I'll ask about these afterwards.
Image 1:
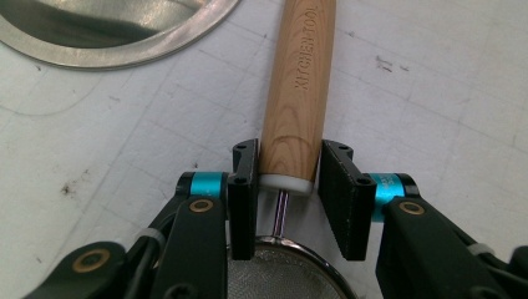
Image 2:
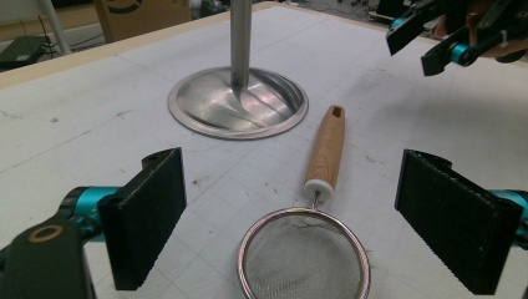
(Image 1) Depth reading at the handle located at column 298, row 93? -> About 9.8 centimetres
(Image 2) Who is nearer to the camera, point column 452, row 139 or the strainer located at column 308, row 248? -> The strainer located at column 308, row 248
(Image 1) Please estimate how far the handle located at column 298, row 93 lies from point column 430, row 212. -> About 5.6 centimetres
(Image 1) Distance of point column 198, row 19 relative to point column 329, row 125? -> About 7.7 centimetres
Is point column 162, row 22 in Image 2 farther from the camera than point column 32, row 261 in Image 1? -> Yes
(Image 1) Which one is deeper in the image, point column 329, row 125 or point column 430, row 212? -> Point column 329, row 125
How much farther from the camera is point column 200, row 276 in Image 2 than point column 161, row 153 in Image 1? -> 3.3 centimetres
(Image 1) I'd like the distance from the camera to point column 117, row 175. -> About 10.8 centimetres
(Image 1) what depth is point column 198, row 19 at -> About 12.4 centimetres
